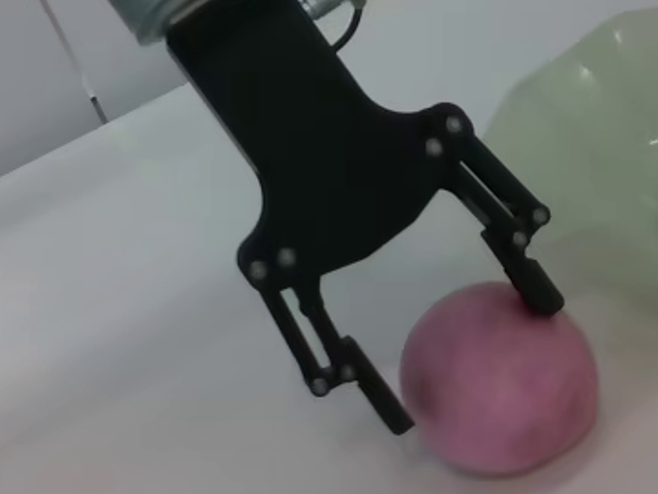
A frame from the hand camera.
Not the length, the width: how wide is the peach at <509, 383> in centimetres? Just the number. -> 6
